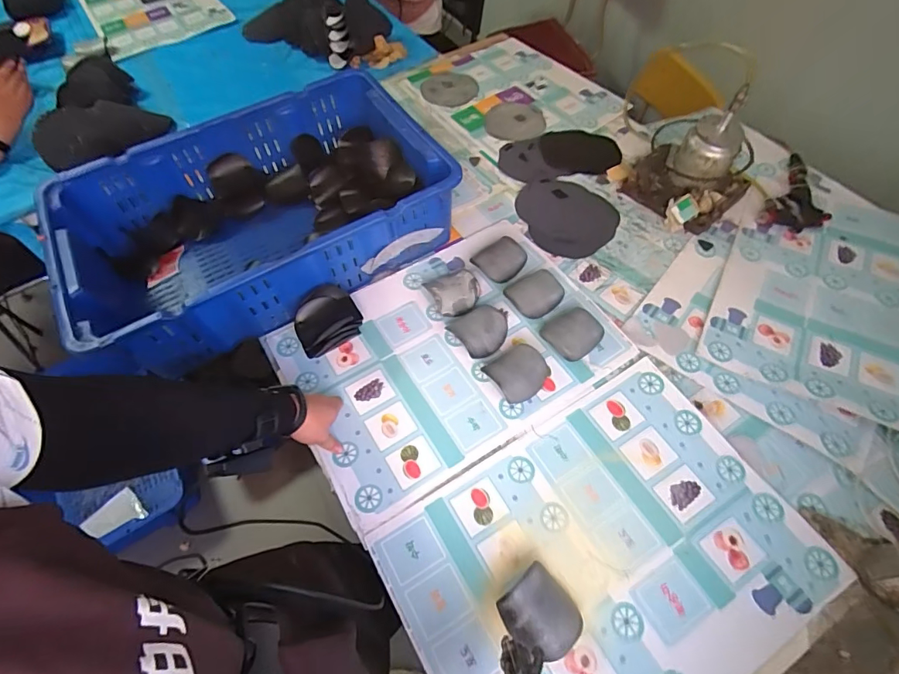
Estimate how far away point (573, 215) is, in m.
0.97
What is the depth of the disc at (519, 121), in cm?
115.1
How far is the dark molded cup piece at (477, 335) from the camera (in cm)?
80.8
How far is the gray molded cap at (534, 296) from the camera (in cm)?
83.2
